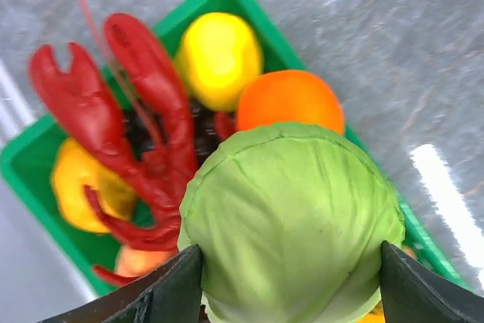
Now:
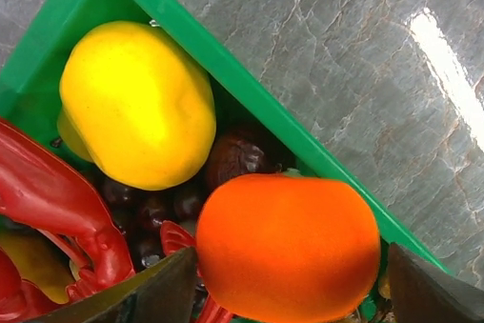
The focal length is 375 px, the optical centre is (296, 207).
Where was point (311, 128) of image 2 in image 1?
hidden
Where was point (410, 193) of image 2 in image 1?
[379, 164]
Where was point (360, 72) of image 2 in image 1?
[352, 79]
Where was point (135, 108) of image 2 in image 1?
[224, 46]
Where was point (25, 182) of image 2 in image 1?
[157, 65]
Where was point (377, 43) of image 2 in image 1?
[364, 63]
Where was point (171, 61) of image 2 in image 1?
[247, 31]
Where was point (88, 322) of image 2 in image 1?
on the gripper
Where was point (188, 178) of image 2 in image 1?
[238, 104]
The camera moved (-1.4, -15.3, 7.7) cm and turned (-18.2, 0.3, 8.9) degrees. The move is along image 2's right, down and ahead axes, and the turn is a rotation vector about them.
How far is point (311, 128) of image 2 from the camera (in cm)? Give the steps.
Match in image 1: hidden, so can't triangulate
Depth ~ 22.9 cm
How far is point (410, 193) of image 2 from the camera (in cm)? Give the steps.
Match in image 1: (379, 164)
Lens distortion: small
Corrected for the turn = (379, 164) rotated by (18.2, -0.3, -8.9) degrees = (367, 21)
Parallax in y = 21 - 193 = -172 px
Pixels from centre = 21 - 207 = -186 px
Depth = (focal length * move down - pixels from centre * move ahead) / parallax = (375 * (-15.3) - (-186) * 7.7) / (-172) = (-5737.5 - (-1432.2)) / (-172) = -4305.3 / (-172) = 25.0 cm
